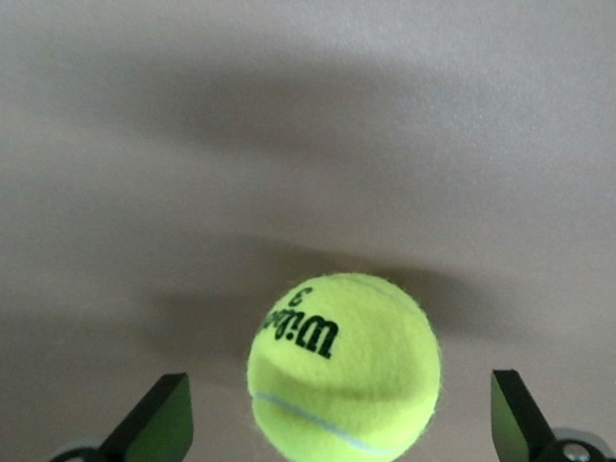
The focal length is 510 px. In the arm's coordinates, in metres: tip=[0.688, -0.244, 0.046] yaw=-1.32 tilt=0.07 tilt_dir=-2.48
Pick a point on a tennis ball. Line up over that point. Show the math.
Tennis ball: at (344, 355)
Where the gripper would land: (342, 384)
Gap right in the picture ≈ 0.000 m
Gap up in the picture ≈ 0.013 m
Picture right, in the arm's axes = (cos(yaw), sin(yaw)) = (cos(-1.32), sin(-1.32)) = (0.248, -0.969)
Picture up, in the arm's axes = (-sin(yaw), cos(yaw)) = (0.969, 0.248)
Move = gap right × picture right + gap up × picture up = 0.000 × (0.248, -0.969) + 0.013 × (0.969, 0.248) = (0.013, 0.003) m
Goal = tip + move = (0.688, -0.244) + (0.013, 0.003) = (0.701, -0.241) m
Distance to move = √(0.013² + 0.003²) = 0.013 m
Lined up before moving (within 0.02 m)? 0.013 < 0.02, so yes
